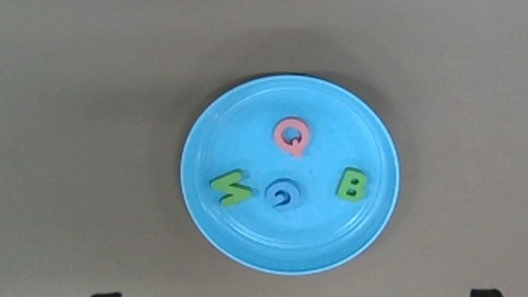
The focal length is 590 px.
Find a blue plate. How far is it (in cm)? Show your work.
Location: (290, 164)
Endpoints: (181, 175), (398, 175)
Apparent size = 398 - 181 = 217 px
Real size ≈ 19.6 cm
Depth = focal length × real size / apparent size = 590 × 19.6 / 217 = 53.3 cm
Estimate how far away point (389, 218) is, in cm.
54.1
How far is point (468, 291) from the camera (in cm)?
59.2
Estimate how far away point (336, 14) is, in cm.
51.3
